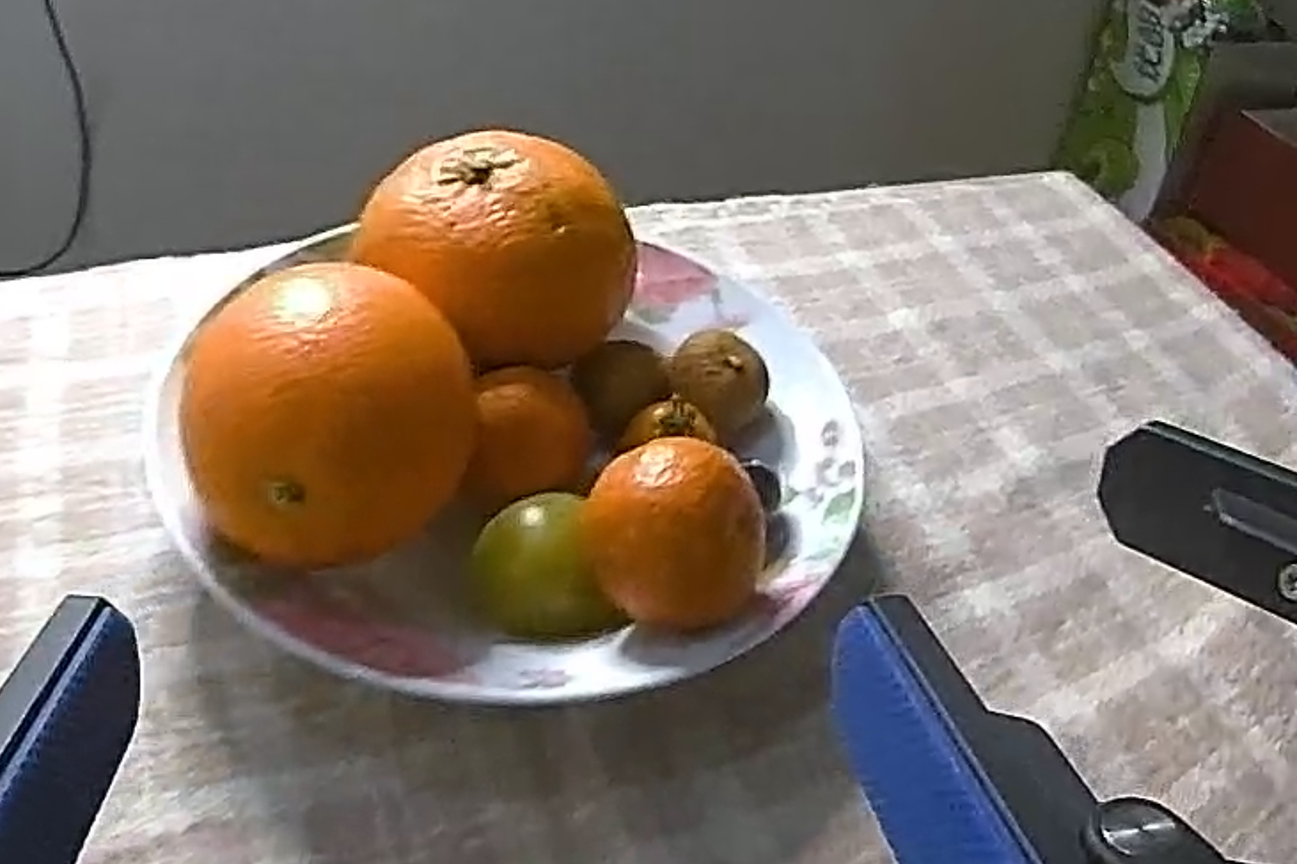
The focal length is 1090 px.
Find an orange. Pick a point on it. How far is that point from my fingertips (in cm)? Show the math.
Where the fingertips would meet: at (485, 606), depth ~ 13.1 cm
Orange: at (325, 384), depth ~ 20.7 cm
Forward = object depth - fingertip depth = 20.7 - 13.1 = 7.6 cm
Right of the fingertips ~ -3.1 cm
Down from the fingertips ~ -2.3 cm
Distance = sqrt(forward**2 + right**2 + down**2) = sqrt(7.6**2 + (-3.1)**2 + (-2.3)**2) = 8.5 cm
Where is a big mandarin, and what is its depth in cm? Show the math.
Location: (669, 513)
Edge pixels: (673, 437), (673, 627)
Size in pixels = 627 - 437 = 190 px
True size ~ 3.8 cm
Distance = focal length * true size / size in pixels = 1090 * 3.8 / 190 = 21.8 cm
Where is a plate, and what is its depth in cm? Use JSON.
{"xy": [394, 625], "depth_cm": 22.3}
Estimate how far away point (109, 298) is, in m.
0.34
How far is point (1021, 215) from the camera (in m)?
0.43
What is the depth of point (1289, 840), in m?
0.19
